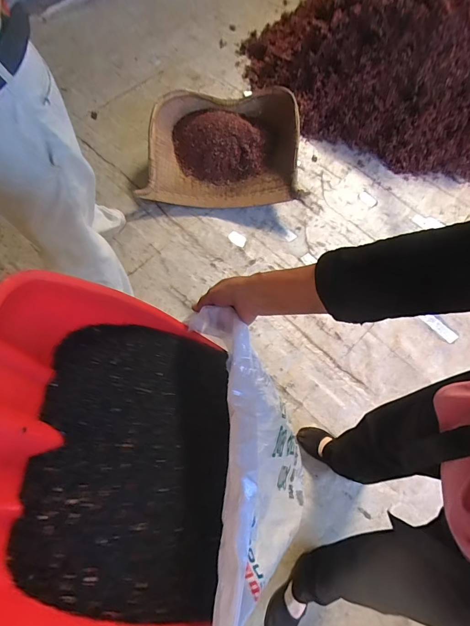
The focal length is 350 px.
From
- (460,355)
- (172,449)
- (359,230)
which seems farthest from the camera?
(359,230)

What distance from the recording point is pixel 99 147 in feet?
5.712

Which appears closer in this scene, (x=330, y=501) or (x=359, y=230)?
(x=330, y=501)

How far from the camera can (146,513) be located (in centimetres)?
41.6

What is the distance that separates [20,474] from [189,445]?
7.88 inches

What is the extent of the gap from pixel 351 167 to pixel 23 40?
5.064 ft

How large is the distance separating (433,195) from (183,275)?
1.251m

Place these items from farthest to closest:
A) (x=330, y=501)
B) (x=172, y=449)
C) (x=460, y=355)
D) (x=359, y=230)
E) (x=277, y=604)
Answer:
(x=359, y=230), (x=460, y=355), (x=330, y=501), (x=277, y=604), (x=172, y=449)

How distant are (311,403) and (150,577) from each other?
91.0 cm

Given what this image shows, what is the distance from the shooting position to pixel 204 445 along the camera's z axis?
0.498 meters

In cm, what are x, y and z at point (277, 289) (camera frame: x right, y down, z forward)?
(5.4, -3.0, 44.0)

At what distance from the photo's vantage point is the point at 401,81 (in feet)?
5.706

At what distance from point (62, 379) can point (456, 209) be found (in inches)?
71.73

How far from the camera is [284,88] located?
62.34 inches

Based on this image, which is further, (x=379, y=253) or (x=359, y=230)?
(x=359, y=230)

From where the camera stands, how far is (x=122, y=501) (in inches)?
15.90

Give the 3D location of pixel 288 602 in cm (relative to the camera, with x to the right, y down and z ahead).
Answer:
(14.1, 76.6, 91.6)

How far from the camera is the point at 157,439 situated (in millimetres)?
456

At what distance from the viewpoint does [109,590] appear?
0.374m

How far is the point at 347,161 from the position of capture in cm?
174.9

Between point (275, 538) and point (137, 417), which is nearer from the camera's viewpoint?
point (137, 417)

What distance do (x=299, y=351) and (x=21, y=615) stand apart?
43.24 inches

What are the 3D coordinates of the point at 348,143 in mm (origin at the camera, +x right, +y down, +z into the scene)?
(586, -879, 1795)
